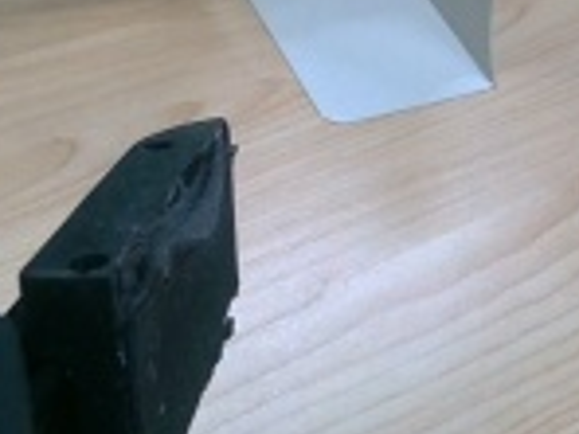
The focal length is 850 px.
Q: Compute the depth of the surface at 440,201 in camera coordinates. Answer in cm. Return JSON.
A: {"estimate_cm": 32.7}
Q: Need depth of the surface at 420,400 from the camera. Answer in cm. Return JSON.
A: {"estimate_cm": 27.8}
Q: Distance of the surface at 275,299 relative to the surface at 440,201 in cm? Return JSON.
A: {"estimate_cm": 8.0}
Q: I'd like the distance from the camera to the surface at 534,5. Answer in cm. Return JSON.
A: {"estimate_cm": 41.4}
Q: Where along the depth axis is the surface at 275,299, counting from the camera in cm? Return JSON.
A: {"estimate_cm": 29.1}
